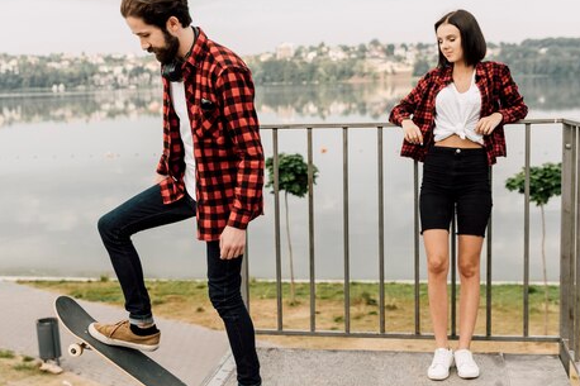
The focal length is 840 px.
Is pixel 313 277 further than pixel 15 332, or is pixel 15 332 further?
pixel 15 332

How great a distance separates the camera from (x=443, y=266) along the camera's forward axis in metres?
3.26

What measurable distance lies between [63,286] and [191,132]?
13.4 metres

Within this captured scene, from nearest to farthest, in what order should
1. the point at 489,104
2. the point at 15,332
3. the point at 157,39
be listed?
the point at 157,39
the point at 489,104
the point at 15,332

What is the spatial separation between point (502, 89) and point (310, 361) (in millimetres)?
1344

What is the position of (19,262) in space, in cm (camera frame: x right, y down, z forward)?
(-665, 171, 2048)

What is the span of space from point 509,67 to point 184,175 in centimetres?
131

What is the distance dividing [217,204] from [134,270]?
0.49 meters

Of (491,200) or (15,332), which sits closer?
(491,200)

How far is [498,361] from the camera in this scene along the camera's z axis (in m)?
3.43

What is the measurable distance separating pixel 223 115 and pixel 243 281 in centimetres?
141

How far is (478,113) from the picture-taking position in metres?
3.13

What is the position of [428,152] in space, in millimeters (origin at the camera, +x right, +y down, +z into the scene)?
(525, -153, 3192)

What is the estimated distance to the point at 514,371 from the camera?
331cm

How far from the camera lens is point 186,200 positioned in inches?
111

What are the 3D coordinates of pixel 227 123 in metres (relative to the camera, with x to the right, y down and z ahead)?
(-0.19, -0.21, 2.58)

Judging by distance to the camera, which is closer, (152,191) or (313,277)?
(152,191)

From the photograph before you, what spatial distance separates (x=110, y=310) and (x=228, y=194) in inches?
354

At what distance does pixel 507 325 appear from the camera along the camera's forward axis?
11917mm

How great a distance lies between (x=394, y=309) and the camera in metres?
13.5

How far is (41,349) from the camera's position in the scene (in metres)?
8.46

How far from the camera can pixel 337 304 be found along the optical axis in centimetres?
1387

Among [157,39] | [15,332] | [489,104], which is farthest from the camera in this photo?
[15,332]
